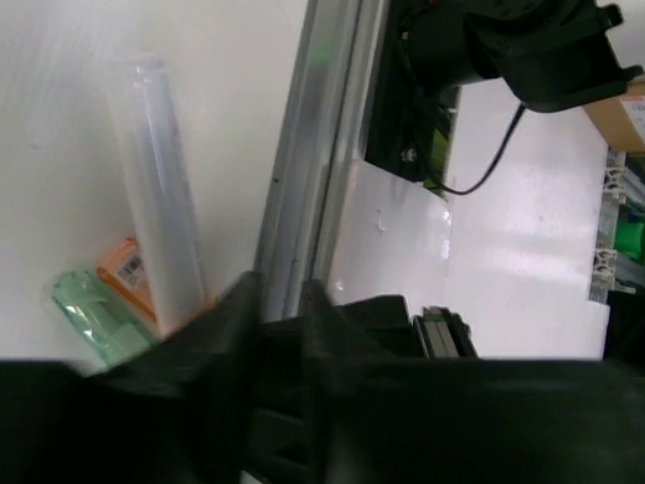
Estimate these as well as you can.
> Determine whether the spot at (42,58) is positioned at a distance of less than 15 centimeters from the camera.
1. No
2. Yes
1. No
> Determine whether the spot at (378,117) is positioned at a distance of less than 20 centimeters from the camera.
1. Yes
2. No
2. No
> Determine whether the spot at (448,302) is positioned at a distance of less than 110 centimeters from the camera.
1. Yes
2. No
1. Yes
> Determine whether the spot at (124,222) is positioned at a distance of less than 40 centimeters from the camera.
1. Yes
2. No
1. Yes
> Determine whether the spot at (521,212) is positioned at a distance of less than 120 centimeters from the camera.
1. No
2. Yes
2. Yes
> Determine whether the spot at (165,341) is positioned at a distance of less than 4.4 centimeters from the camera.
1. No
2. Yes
1. No
